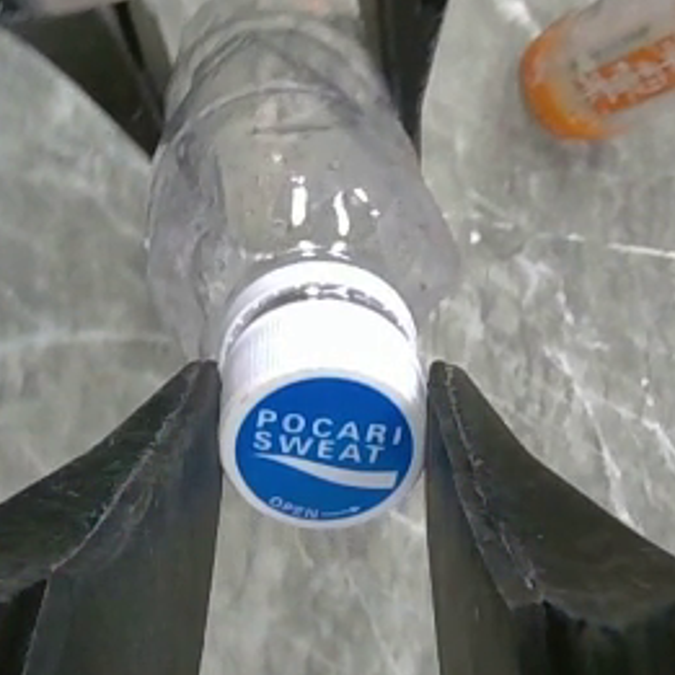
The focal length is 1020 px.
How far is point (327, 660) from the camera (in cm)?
47.9
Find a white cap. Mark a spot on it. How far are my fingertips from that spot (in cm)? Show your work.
Where the fingertips would meet: at (321, 389), depth: about 14.9 cm
White cap: at (324, 373), depth: about 13.2 cm
Ahead = object depth - fingertip depth = 13.2 - 14.9 = -1.7 cm
Right of the fingertips: about 0.1 cm
Down from the fingertips: about -0.4 cm
Distance = sqrt(ahead^2 + right^2 + down^2) = sqrt((-1.7)^2 + 0.1^2 + (-0.4)^2) = 1.7 cm
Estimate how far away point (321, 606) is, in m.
0.480
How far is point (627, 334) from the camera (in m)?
0.535
